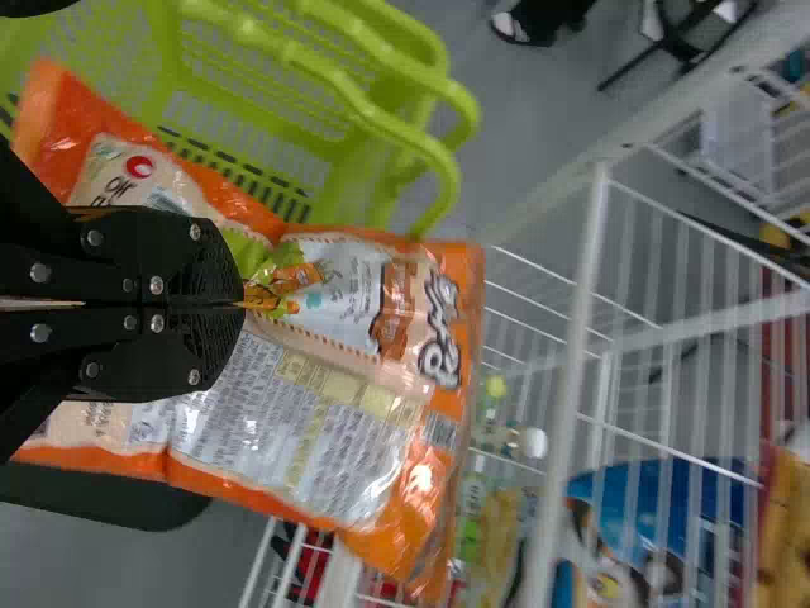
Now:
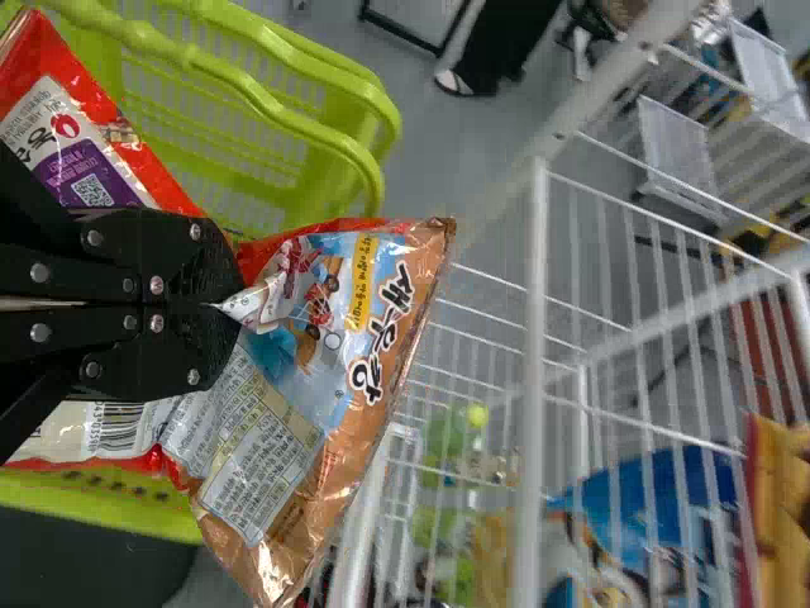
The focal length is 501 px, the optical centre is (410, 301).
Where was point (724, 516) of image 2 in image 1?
[729, 532]
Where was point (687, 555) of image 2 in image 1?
[688, 562]
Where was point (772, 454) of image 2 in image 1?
[789, 491]
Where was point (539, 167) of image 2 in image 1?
[601, 174]
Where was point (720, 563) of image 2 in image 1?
[718, 574]
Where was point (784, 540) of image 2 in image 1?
[783, 572]
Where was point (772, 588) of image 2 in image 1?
out of view
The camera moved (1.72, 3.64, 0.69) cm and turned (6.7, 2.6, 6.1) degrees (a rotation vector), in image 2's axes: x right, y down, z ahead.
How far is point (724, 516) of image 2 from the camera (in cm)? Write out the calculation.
Match in image 1: (729, 532)
Lens distortion: small
With the camera's turn undone = (729, 532) rotated by (-6.7, -2.6, -6.1) degrees = (742, 563)
Disparity in y = 563 - 516 = 47 px
Pixels from centre = 563 - 301 = 262 px
Depth = (focal length × move down - pixels from centre × move ahead) / disparity = (501 × 3.64 - 262 × 0.69) / 47 = (1823.64 - 180.78) / 47 = 1642.86 / 47 = 35.0 cm
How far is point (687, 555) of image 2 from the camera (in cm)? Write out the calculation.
Match in image 1: (688, 562)
Lens distortion: small
With the camera's turn undone = (688, 562) rotated by (-6.7, -2.6, -6.1) degrees = (706, 601)
Disparity in y = 601 - 555 = 46 px
Pixels from centre = 601 - 301 = 300 px
Depth = (focal length × move down - pixels from centre × move ahead) / disparity = (501 × 3.64 - 300 × 0.69) / 46 = (1823.64 - 207) / 46 = 1616.64 / 46 = 35.1 cm
